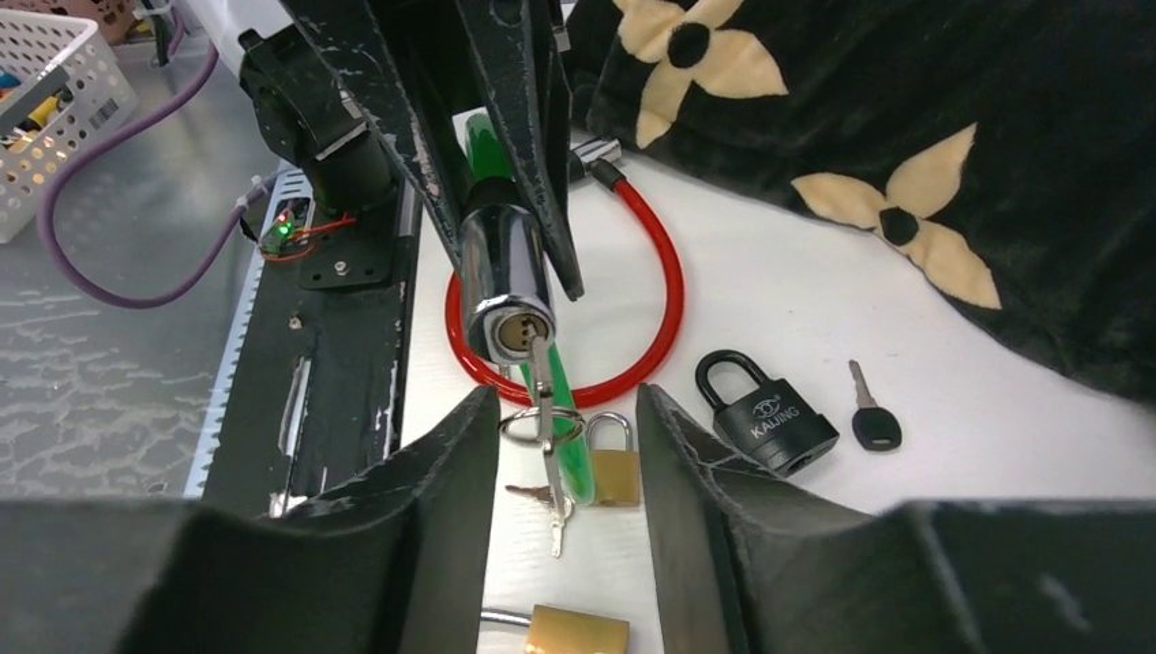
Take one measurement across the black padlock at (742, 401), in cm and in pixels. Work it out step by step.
Real span: about 8.8 cm
Edges: (696, 370), (821, 454)
Apparent span = sqrt((821 - 696)^2 + (454 - 370)^2) = 151 px
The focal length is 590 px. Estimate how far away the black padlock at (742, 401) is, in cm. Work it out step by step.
Distance = focal length * real span / apparent span = 590 * 8.8 / 151 = 34.4 cm
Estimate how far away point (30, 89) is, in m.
0.48
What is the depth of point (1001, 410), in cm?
36.2
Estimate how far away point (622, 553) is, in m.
0.33
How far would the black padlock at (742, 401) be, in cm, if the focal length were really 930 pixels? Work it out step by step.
Distance = focal length * real span / apparent span = 930 * 8.8 / 151 = 54.2 cm
